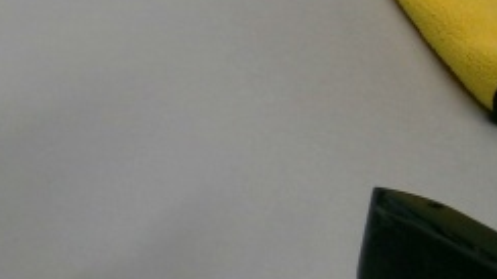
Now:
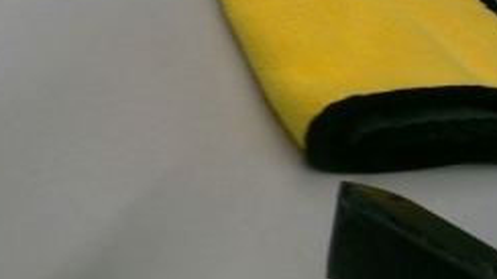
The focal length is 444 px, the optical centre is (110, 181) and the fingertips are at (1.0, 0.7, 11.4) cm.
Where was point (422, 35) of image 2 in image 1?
out of view
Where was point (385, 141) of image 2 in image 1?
out of view
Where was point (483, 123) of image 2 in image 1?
out of view
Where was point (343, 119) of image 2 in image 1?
out of view
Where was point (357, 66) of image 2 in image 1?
out of view
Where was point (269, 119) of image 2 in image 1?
[451, 84]
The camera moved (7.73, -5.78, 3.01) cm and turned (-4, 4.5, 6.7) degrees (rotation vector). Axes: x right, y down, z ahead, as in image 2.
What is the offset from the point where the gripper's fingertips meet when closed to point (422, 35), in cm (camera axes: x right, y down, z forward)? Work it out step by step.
Match in image 1: out of view, so can't triangulate
Estimated depth ≈ 22.8 cm
Right of the camera ≈ 16.2 cm
Down from the camera ≈ -7.6 cm
From the fingertips = (right, down, depth) - fingertips = (16.2, -7.6, 22.8) - (1.0, 0.7, 11.4) = (15.2, -8.3, 11.4) cm
Between the fingers? no
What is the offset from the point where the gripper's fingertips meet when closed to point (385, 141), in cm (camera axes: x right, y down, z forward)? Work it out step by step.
Match in image 1: out of view, so can't triangulate
Estimated depth ≈ 18.9 cm
Right of the camera = (x - centre x) × depth / focal length = (385 - 110) × 18.9 / 444 = 11.7 cm
Down from the camera = (y - centre y) × depth / focal length = (141 - 181) × 18.9 / 444 = -1.7 cm
From the fingertips = (right, down, depth) - fingertips = (11.7, -1.7, 18.9) - (1.0, 0.7, 11.4) = (10.7, -2.4, 7.5) cm
Between the fingers? no
